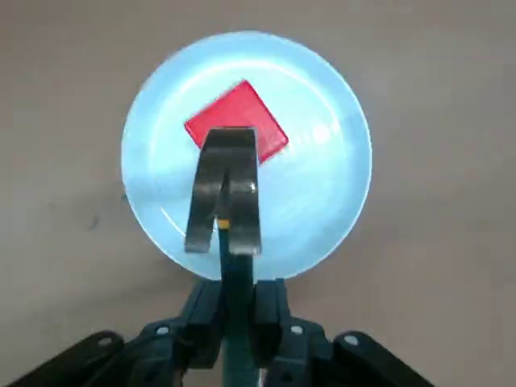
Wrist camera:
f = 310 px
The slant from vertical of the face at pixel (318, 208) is 80°.
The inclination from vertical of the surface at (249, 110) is 81°.
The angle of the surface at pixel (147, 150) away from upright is 62°.
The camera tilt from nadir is 5°.
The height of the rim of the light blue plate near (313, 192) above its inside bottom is 2 centimeters.
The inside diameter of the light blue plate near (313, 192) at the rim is 17 centimeters.
